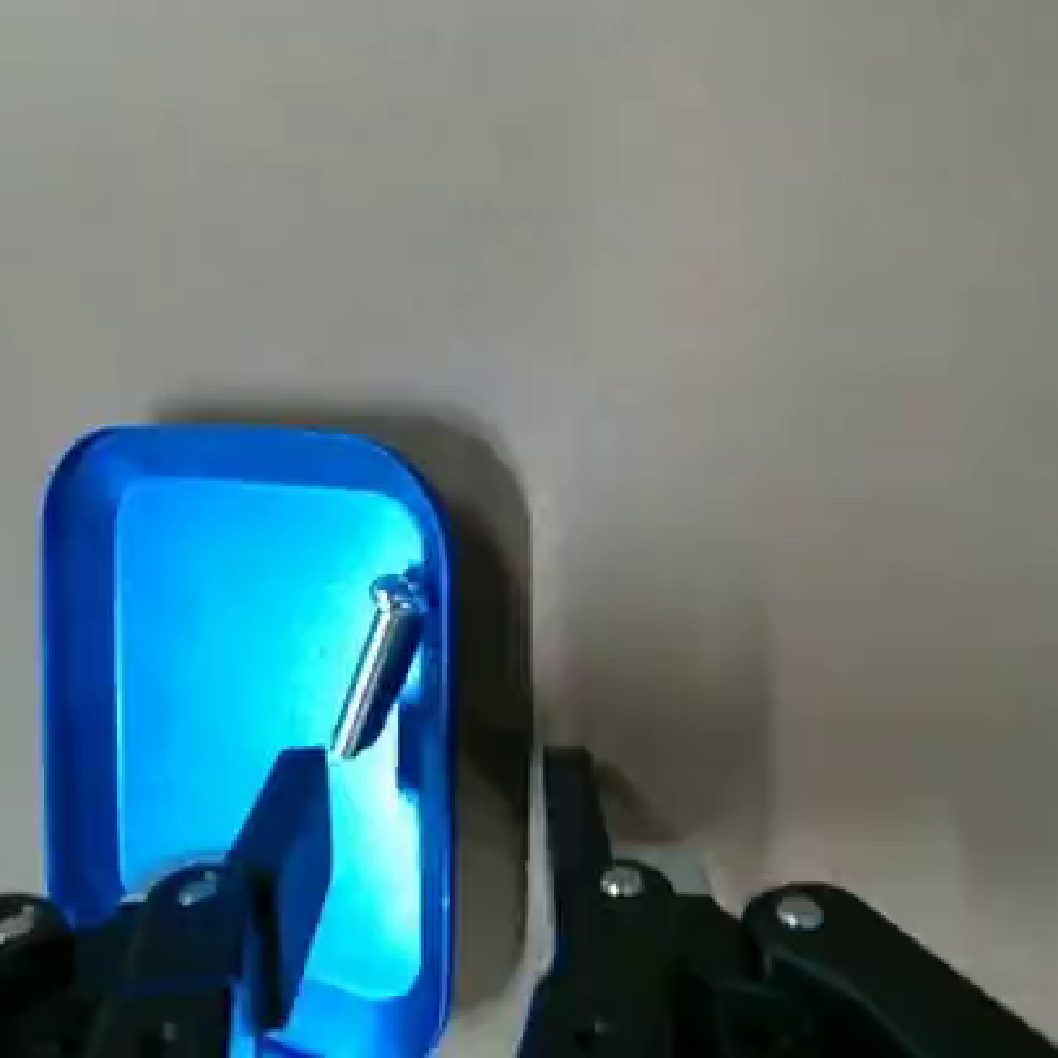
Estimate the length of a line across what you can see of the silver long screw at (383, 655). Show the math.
True span ~ 3.2 cm
Opposite edges: (357, 758), (405, 574)
Apparent span = sqrt((405 - 357)**2 + (758 - 574)**2) = 190 px
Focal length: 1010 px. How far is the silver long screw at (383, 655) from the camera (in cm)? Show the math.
Distance = focal length * true span / apparent span = 1010 * 3.2 / 190 = 17.0 cm
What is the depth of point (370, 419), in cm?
17.5
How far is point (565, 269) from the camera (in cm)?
15.8
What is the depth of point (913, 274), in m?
0.135
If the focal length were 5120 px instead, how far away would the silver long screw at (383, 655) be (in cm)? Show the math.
Distance = focal length * true span / apparent span = 5120 * 3.2 / 190 = 86.2 cm
